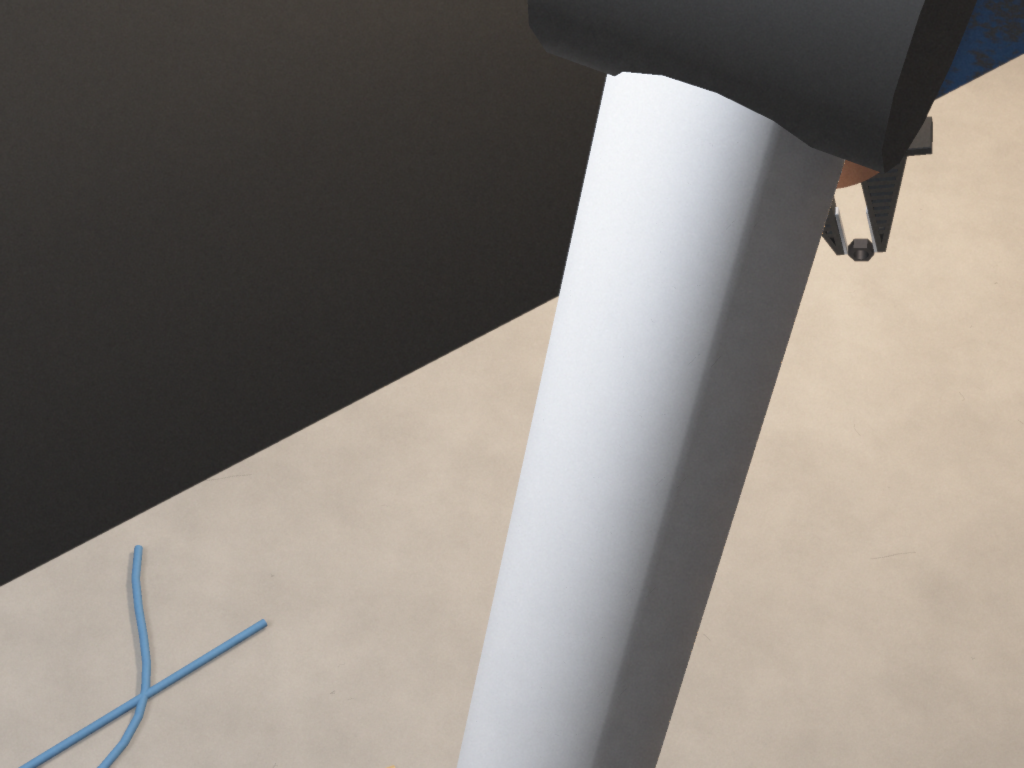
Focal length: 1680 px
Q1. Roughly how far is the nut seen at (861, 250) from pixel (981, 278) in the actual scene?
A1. They're about 41.0 centimeters apart.

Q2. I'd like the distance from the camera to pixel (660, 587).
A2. Maybe 60.6 centimeters.

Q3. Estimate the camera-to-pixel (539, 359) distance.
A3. 122.9 centimeters from the camera.

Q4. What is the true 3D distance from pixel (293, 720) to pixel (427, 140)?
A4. 63.4 centimeters

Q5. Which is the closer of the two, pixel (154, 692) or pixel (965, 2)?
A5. That's pixel (965, 2).

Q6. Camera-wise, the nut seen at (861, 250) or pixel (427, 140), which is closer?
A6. Should be the nut seen at (861, 250).

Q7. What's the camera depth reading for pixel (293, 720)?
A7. Roughly 100.2 centimeters from the viewpoint.

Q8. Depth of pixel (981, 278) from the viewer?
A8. 132.4 centimeters from the camera.

